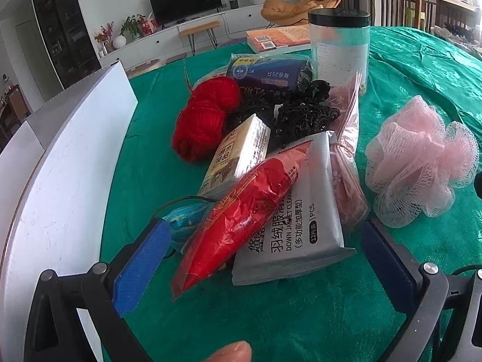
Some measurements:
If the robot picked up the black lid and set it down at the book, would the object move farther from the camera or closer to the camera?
farther

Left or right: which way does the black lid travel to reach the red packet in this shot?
left

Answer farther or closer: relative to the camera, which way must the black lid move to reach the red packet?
closer

